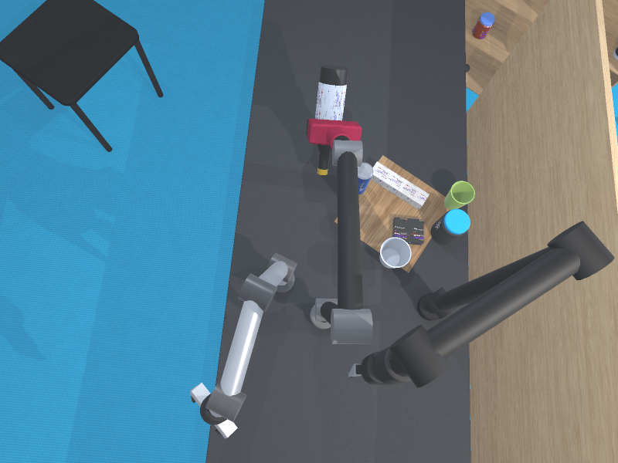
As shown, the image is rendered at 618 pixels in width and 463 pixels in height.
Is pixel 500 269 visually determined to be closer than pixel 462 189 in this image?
Yes

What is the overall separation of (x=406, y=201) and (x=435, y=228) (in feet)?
0.42

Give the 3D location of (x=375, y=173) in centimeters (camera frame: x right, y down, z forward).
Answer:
(20.6, -17.9, 145.0)

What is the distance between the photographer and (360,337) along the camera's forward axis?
2.544ft

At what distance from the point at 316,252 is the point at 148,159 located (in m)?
1.27

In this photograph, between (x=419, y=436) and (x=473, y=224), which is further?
(x=473, y=224)

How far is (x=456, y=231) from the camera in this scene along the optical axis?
131.7 cm

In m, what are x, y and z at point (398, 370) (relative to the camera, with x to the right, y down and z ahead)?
(0.134, 0.206, 0.700)

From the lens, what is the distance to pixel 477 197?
87.03 inches

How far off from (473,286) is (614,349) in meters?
0.50

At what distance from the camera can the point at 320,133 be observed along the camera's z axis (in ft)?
3.96

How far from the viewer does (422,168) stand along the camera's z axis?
59.30 inches

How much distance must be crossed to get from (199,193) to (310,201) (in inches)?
38.63

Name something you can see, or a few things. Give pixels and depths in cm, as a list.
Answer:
- jar (450, 227): 131.9 cm
- box (409, 230): 141.8 cm
- bottle (330, 104): 126.6 cm
- can (364, 176): 134.3 cm

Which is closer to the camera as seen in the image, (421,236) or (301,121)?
(421,236)

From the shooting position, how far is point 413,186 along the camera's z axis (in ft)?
4.74

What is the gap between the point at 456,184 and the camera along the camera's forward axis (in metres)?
1.41

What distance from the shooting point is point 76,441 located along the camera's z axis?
1.96 metres
